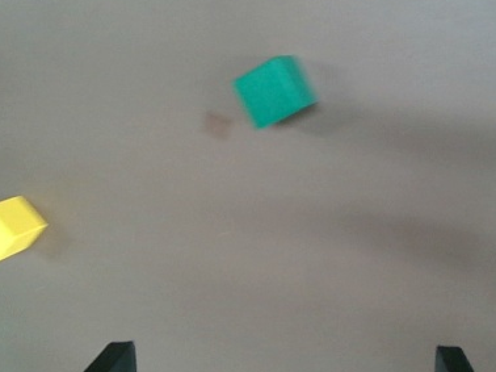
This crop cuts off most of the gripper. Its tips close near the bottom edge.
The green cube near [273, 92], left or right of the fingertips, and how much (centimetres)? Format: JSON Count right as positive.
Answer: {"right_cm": -3.0}
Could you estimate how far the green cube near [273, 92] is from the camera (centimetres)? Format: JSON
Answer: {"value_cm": 43.9}
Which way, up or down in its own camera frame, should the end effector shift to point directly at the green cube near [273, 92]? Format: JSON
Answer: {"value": "up"}
